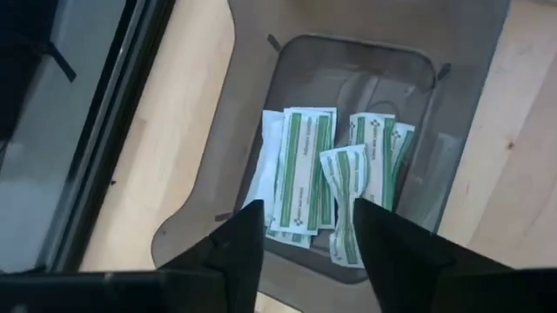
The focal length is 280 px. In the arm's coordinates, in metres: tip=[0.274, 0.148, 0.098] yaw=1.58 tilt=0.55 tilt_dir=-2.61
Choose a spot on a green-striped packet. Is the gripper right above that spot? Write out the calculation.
Green-striped packet: at (306, 126)
Spot straight below the gripper: (333, 201)
Error right in the picture ≈ -0.018 m
Error up in the picture ≈ 0.054 m
Picture right, in the arm's axes = (cos(yaw), sin(yaw)) = (cos(1.58), sin(1.58)) = (-0.009, 1.000)
Picture up, in the arm's axes = (-sin(yaw), cos(yaw)) = (-1.000, -0.009)
Move = error right × picture right + error up × picture up = -0.018 × (-0.009, 1.000) + 0.054 × (-1.000, -0.009) = (-0.054, -0.018) m
Goal = tip + move = (0.274, 0.148) + (-0.054, -0.018) = (0.220, 0.130) m
Length of the move = √((-0.054)² + (-0.018)²) = 0.057 m
Lined up (within 0.02 m)? 0.057 ≥ 0.02, so no
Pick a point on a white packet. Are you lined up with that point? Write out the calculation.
White packet: at (343, 160)
Spot straight below the gripper: (333, 201)
Error right in the picture ≈ 0.007 m
Error up in the picture ≈ 0.028 m
Picture right, in the arm's axes = (cos(yaw), sin(yaw)) = (cos(1.58), sin(1.58)) = (-0.009, 1.000)
Picture up, in the arm's axes = (-sin(yaw), cos(yaw)) = (-1.000, -0.009)
Move = error right × picture right + error up × picture up = 0.007 × (-0.009, 1.000) + 0.028 × (-1.000, -0.009) = (-0.028, 0.007) m
Goal = tip + move = (0.274, 0.148) + (-0.028, 0.007) = (0.246, 0.155) m
Length of the move = √((-0.028)² + 0.007²) = 0.029 m
Lined up (within 0.02 m)? 0.029 ≥ 0.02, so no
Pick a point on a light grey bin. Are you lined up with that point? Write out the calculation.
Light grey bin: at (372, 56)
Spot straight below the gripper: (333, 201)
Error right in the picture ≈ 0.030 m
Error up in the picture ≈ 0.105 m
Picture right, in the arm's axes = (cos(yaw), sin(yaw)) = (cos(1.58), sin(1.58)) = (-0.009, 1.000)
Picture up, in the arm's axes = (-sin(yaw), cos(yaw)) = (-1.000, -0.009)
Move = error right × picture right + error up × picture up = 0.030 × (-0.009, 1.000) + 0.105 × (-1.000, -0.009) = (-0.105, 0.029) m
Goal = tip + move = (0.274, 0.148) + (-0.105, 0.029) = (0.169, 0.177) m
Length of the move = √((-0.105)² + 0.029²) = 0.109 m
Lined up (within 0.02 m)? 0.109 ≥ 0.02, so no
